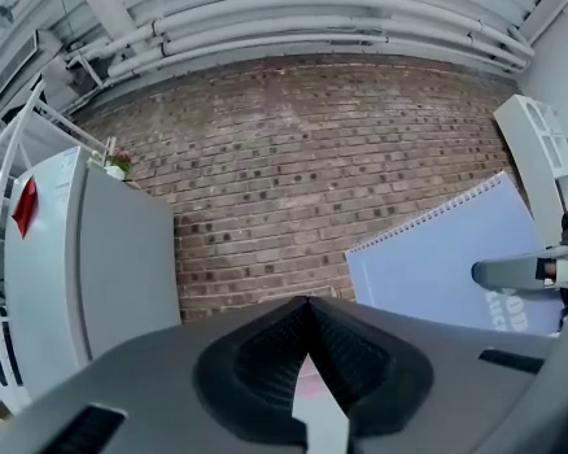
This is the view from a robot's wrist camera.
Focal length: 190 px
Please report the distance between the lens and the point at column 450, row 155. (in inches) 35.3
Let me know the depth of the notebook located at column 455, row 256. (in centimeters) 17.8
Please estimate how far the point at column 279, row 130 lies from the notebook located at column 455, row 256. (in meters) 1.022
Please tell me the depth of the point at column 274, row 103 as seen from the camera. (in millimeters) 1024
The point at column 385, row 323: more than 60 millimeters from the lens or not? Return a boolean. true
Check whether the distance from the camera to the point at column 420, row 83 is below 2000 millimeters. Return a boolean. true
